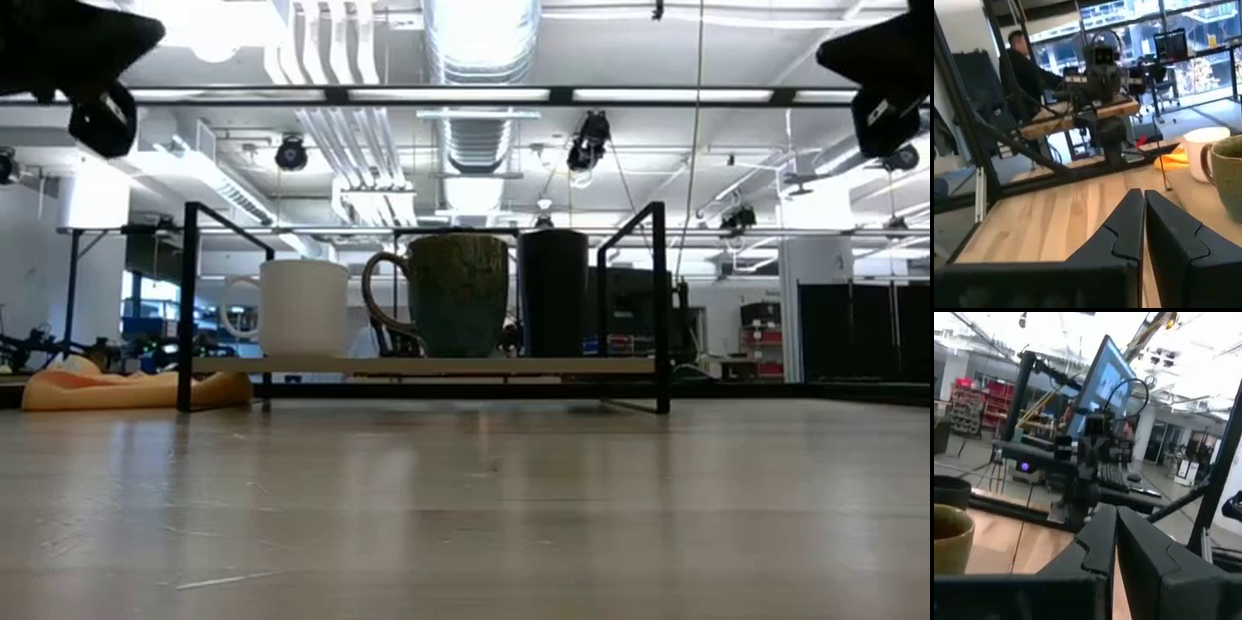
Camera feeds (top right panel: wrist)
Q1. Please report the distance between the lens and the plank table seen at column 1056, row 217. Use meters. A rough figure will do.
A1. 0.65

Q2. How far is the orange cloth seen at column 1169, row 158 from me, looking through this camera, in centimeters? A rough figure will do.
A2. 75

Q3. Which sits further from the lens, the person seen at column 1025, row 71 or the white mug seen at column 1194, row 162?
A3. person

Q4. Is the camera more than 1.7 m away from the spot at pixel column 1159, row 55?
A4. yes

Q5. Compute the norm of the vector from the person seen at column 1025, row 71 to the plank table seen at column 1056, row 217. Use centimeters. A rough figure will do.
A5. 209

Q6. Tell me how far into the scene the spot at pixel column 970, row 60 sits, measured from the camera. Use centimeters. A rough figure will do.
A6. 355

